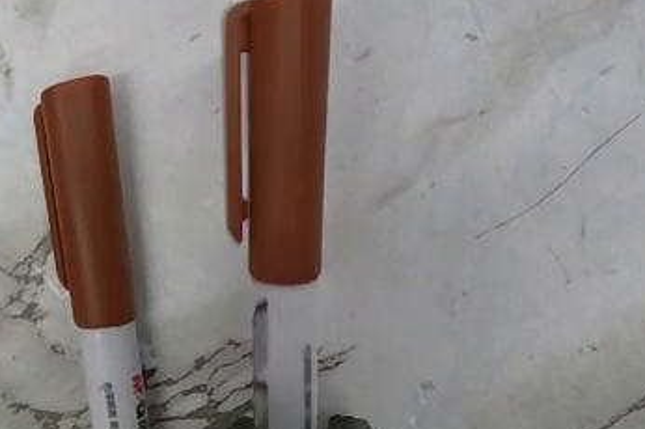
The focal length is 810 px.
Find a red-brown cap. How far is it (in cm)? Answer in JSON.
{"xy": [276, 25], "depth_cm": 13.0}
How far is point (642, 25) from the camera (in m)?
0.138
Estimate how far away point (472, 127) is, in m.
0.142
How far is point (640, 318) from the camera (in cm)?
14.9
